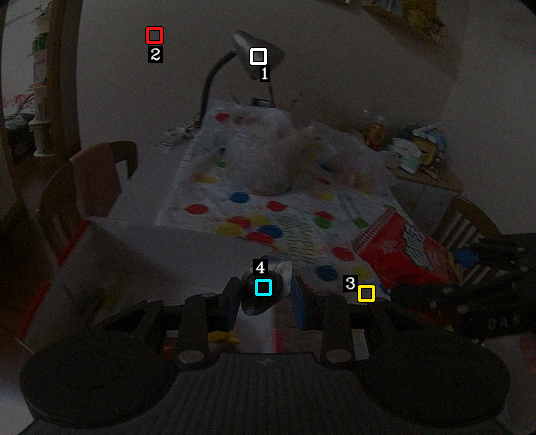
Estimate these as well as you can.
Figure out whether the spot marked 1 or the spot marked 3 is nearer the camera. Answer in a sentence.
Between the spot marked 3 and the spot marked 1, the one more in the foreground is the spot marked 3.
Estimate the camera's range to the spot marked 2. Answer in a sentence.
In camera coordinates, the spot marked 2 has a depth of 70.8 centimetres.
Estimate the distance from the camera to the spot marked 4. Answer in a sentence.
The estimated depth of the spot marked 4 from the camera is 14.3 centimetres.
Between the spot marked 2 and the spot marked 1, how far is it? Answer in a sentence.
The straight-line distance between the spot marked 1 and the spot marked 2 is 49.4 centimetres.
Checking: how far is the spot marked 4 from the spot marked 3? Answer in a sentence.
Between the spot marked 4 and the spot marked 3, the distance is 35.4 centimetres.
